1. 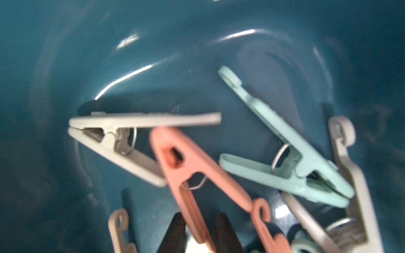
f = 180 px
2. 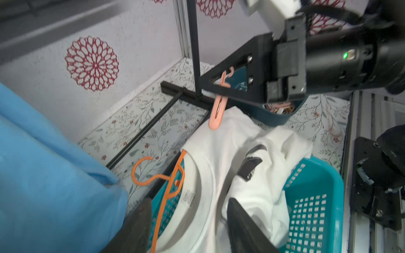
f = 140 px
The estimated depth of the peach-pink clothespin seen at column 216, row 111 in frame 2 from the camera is 19 centimeters.
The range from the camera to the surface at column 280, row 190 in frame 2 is 24 centimeters.
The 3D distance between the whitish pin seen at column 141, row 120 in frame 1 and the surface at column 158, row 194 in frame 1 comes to 4 centimeters.
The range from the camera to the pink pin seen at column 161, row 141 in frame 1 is 8 centimeters.
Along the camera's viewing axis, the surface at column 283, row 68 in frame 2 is 12 centimeters out.
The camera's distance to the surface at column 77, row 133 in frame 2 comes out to 51 centimeters.
